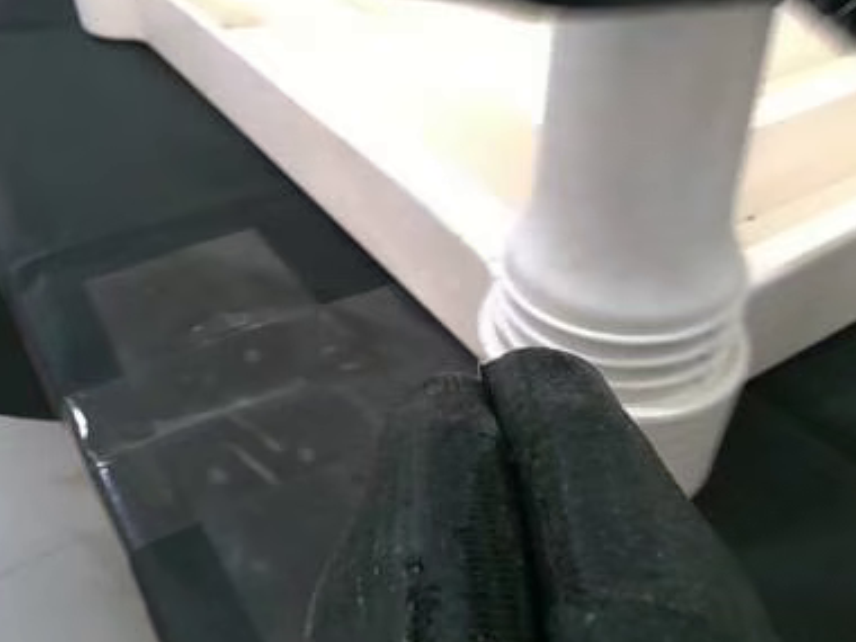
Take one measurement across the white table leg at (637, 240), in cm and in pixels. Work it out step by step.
Real size ≈ 4.3 cm
Endpoints: (513, 231), (740, 248)
Apparent size = sqrt((740 - 513)^2 + (248 - 231)^2) = 228 px
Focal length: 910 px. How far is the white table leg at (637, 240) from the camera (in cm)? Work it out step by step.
Distance = focal length * real size / apparent size = 910 * 4.3 / 228 = 17.2 cm
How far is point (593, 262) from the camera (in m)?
0.17
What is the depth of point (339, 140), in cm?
26.9
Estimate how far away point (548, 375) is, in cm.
8.8
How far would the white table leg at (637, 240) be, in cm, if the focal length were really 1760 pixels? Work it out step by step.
Distance = focal length * real size / apparent size = 1760 * 4.3 / 228 = 33.2 cm
